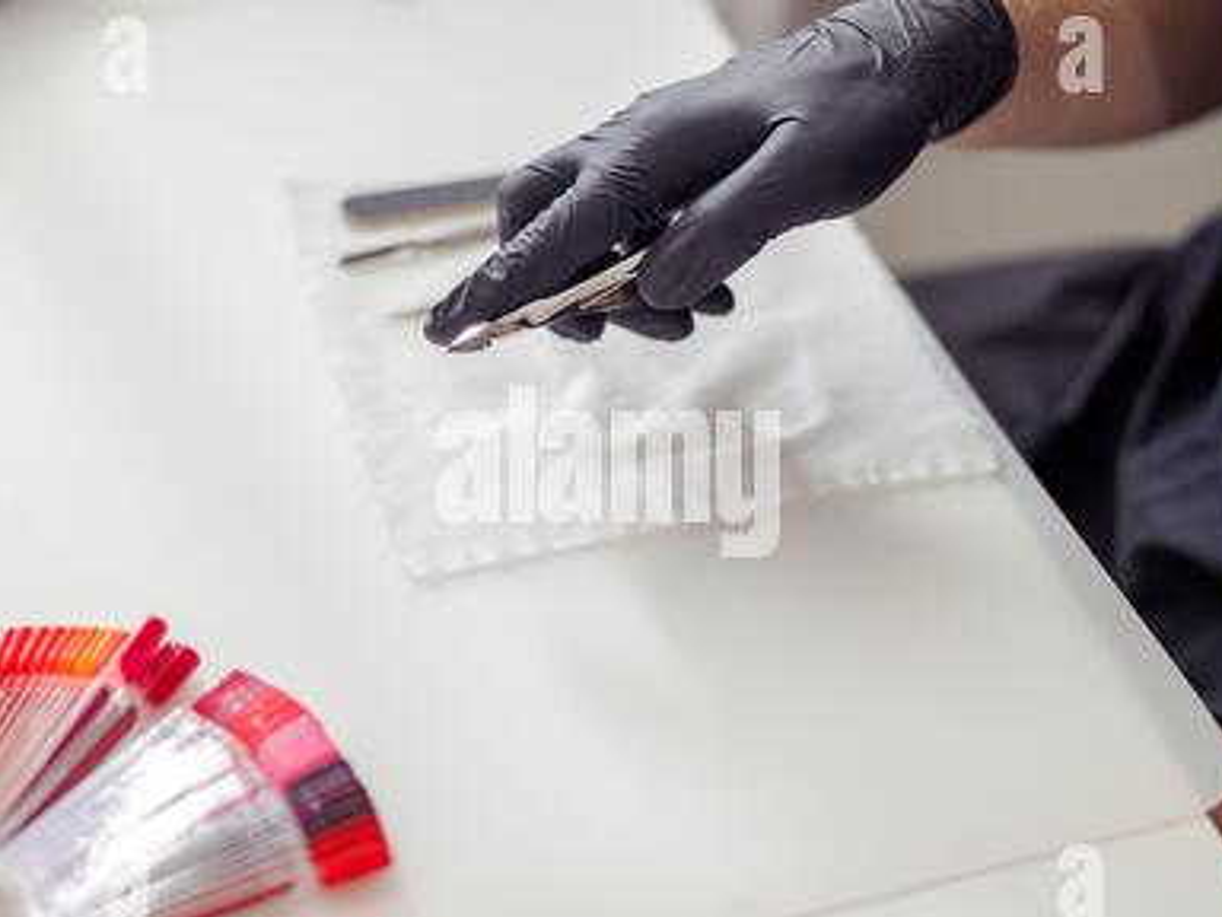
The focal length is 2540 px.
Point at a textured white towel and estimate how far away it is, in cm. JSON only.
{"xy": [730, 364], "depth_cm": 105.7}
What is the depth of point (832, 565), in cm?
98.3
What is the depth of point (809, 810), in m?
0.903
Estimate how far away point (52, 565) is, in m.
0.968
